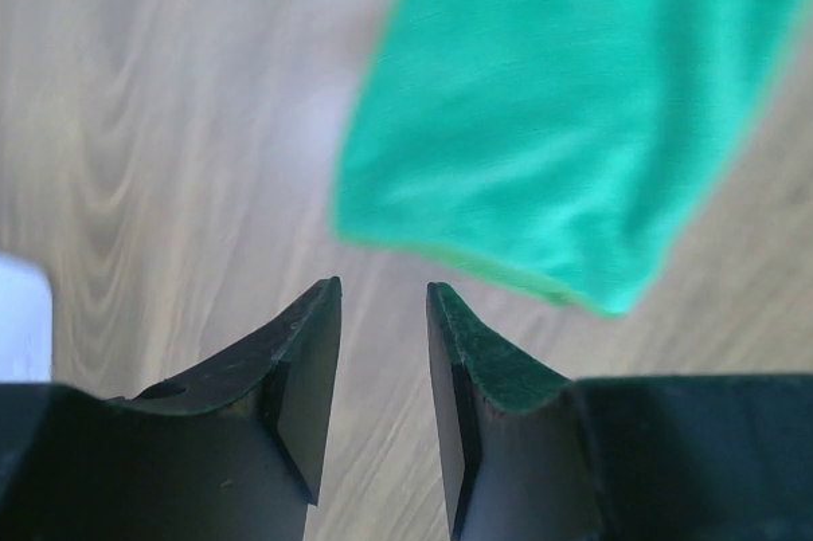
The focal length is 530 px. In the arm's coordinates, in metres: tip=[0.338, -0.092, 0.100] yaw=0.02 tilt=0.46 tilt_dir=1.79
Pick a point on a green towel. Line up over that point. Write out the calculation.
Green towel: pixel (574, 70)
Where the gripper would land: (408, 189)
Error right in the image ≈ 0.062 m
Error up in the image ≈ 0.050 m
Image right, in the arm's axes = (cos(yaw), sin(yaw)) = (cos(0.02), sin(0.02)) = (1.000, 0.020)
Image up, in the arm's axes = (-sin(yaw), cos(yaw)) = (-0.020, 1.000)
Move = error right × image right + error up × image up = 0.062 × (1.000, 0.020) + 0.050 × (-0.020, 1.000) = (0.061, 0.051) m
Target = tip + move = (0.338, -0.092) + (0.061, 0.051) = (0.399, -0.041) m
Length of the move = √(0.061² + 0.051²) = 0.080 m
Lined up to begin with (within 0.02 m)? 0.080 ≥ 0.02, so no
